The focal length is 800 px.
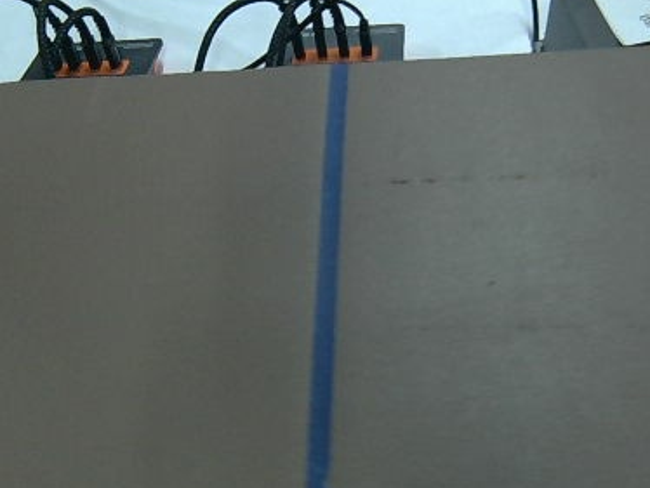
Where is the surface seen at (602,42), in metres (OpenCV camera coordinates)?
(0.160, -0.116, 0.471)

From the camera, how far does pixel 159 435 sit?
13.72 inches

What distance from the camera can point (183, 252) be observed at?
0.394m

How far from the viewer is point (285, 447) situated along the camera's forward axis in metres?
0.339

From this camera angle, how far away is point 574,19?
19.03 inches

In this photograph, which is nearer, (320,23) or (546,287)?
(546,287)

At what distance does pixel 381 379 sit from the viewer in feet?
1.145

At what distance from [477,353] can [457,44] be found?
29.0 cm

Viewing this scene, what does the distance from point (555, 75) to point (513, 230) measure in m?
0.095

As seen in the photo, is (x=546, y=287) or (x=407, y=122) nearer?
(x=546, y=287)

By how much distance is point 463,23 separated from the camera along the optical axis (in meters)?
0.579

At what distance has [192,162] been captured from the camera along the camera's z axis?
0.420 m

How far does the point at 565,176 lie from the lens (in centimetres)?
38.9

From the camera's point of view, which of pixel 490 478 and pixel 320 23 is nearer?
pixel 490 478

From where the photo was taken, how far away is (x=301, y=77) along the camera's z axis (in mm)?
440

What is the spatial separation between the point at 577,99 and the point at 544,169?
46 millimetres

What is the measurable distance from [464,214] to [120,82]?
0.683 feet

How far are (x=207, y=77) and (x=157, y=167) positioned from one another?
0.205ft

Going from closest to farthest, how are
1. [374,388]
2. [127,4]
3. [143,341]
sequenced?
[374,388] < [143,341] < [127,4]

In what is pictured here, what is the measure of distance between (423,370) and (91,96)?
0.245 metres

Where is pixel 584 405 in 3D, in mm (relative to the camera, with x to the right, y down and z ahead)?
(108, 67, 332)

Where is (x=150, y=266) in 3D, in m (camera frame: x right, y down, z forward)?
(-0.085, 0.011, 0.392)

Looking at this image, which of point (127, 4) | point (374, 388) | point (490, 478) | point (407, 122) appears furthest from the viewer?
point (127, 4)
